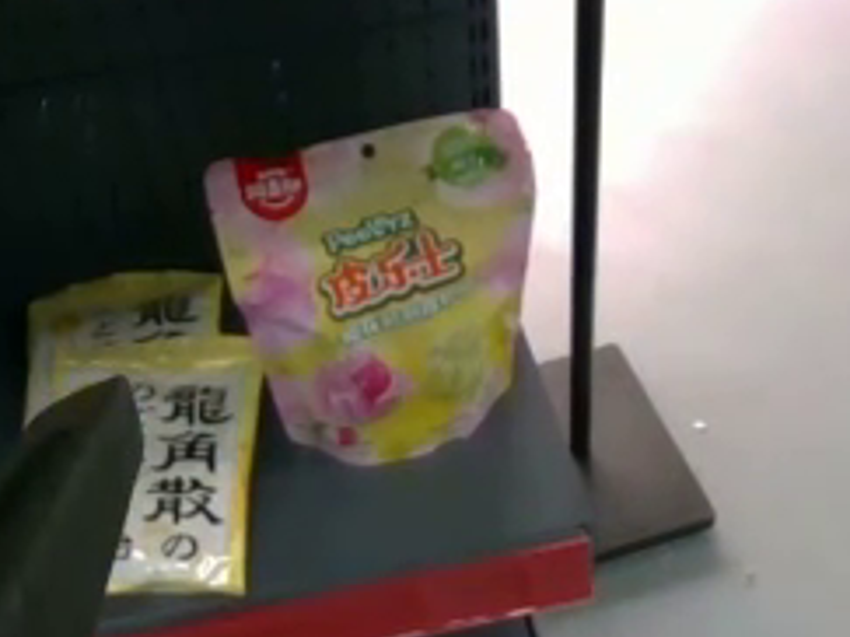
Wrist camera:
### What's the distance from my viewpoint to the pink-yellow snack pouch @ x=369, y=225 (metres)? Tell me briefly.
Measured from the camera, the pink-yellow snack pouch @ x=369, y=225 is 0.616 metres away.

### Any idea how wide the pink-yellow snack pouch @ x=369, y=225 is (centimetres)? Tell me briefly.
Side to side, the width of the pink-yellow snack pouch @ x=369, y=225 is about 16.0 centimetres.

